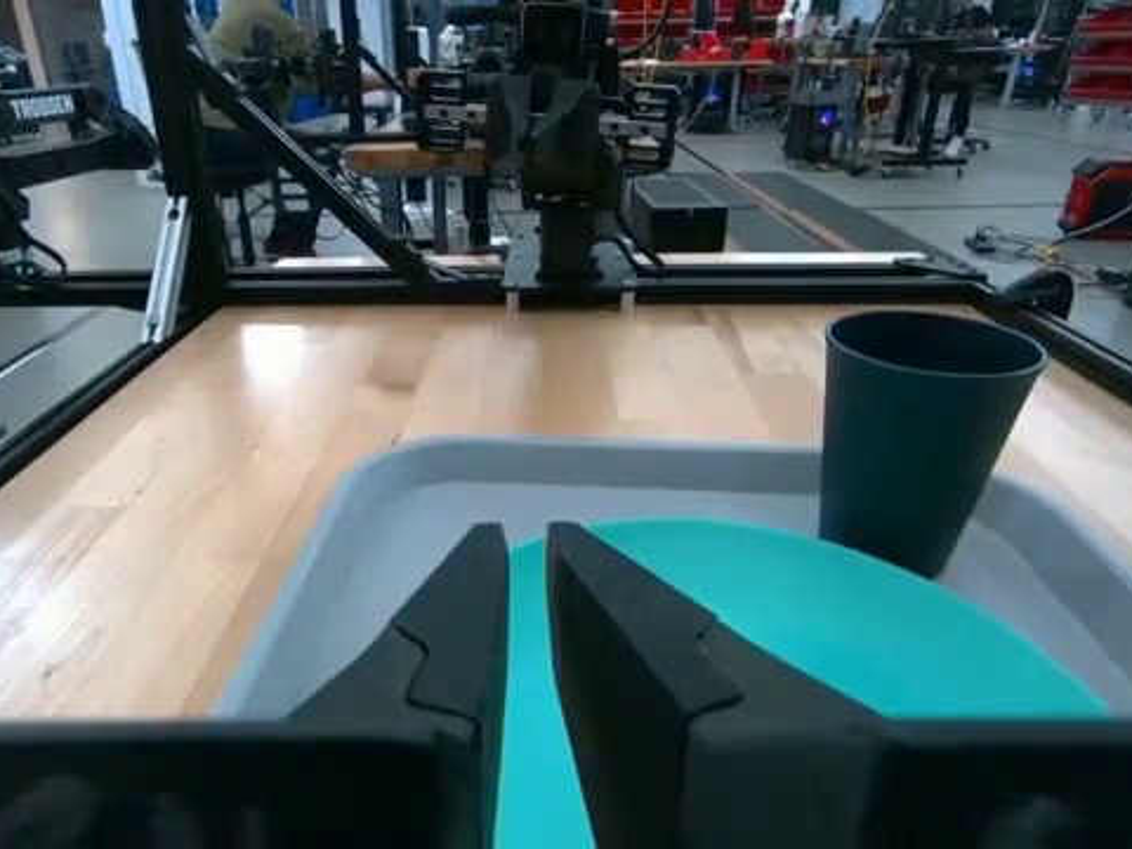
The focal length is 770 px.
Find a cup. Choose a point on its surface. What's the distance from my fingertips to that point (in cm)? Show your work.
Where the fingertips would meet: at (538, 552), depth ≈ 10.9 cm
Cup: at (935, 420), depth ≈ 29.9 cm
Ahead = object depth - fingertip depth = 29.9 - 10.9 = 19.0 cm
Right of the fingertips ≈ 17.4 cm
Down from the fingertips ≈ -1.9 cm
Straight-line distance = √(ahead² + right² + down²) = √(19.0² + 17.4² + (-1.9)²) = 25.8 cm
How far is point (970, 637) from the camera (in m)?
0.287
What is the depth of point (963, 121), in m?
4.706
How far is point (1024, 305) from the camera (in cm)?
63.1
